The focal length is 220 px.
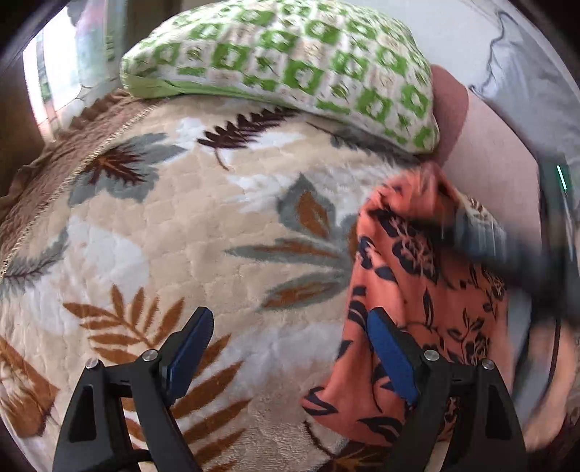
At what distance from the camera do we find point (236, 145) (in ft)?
0.740

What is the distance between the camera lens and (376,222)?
0.173m

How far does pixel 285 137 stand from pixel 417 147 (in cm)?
19.1

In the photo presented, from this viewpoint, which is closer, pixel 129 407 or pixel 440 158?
pixel 129 407

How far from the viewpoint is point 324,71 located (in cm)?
20.0

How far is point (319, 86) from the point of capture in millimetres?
214

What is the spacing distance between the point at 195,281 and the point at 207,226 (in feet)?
0.158

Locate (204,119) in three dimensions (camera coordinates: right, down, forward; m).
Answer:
(-0.111, -0.171, 0.241)

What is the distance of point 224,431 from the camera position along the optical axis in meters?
0.096

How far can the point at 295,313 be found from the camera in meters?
0.152

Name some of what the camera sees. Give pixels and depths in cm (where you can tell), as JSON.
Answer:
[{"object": "leaf-patterned blanket", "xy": [181, 225], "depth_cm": 16.4}, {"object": "bright window", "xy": [62, 65]}, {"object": "green-and-white patterned pillow", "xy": [290, 65], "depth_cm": 19.7}]

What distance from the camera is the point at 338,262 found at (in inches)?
7.17

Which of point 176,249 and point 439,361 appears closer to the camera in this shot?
point 439,361

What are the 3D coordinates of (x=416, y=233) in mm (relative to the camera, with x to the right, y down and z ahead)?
(109, -14, 169)

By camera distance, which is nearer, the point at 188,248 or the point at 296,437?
the point at 296,437

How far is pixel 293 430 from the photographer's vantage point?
0.358ft

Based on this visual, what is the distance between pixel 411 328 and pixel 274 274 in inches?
4.17

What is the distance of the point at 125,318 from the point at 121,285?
2.6cm
